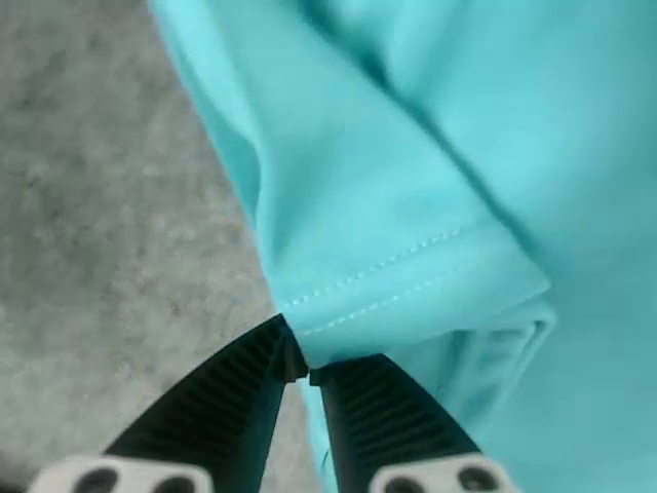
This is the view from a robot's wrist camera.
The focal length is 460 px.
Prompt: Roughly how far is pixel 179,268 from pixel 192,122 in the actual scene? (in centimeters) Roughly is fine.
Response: Just about 5 centimeters.

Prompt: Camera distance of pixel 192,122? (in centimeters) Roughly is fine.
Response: Roughly 11 centimeters.

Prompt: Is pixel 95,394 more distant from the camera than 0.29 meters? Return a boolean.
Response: False

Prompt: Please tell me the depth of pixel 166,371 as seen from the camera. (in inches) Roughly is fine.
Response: About 6 inches from the camera.

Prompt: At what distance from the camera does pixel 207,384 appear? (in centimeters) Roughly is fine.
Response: Roughly 10 centimeters from the viewpoint.

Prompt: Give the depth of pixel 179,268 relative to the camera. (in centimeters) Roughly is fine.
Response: It's 14 centimeters away.

